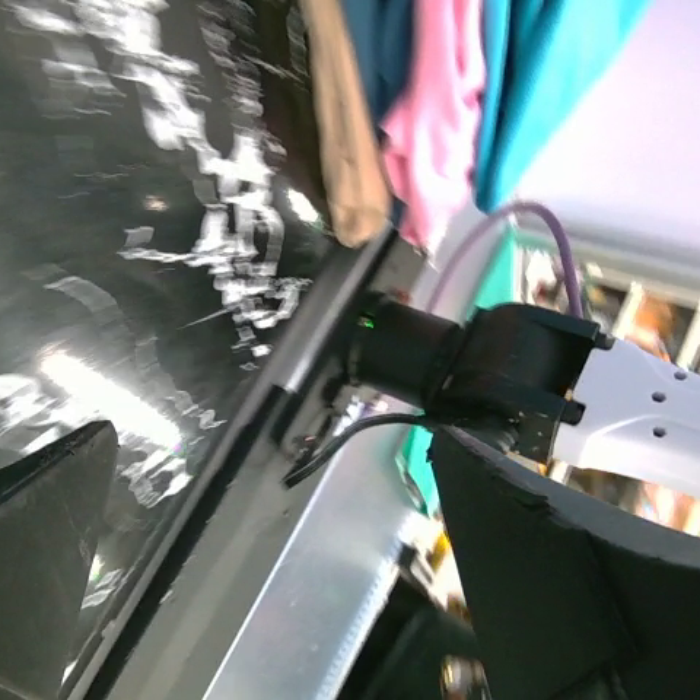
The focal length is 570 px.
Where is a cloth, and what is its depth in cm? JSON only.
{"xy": [353, 168], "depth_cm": 29.5}
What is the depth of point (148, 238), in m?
0.22
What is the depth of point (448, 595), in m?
1.06
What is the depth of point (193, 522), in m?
0.33
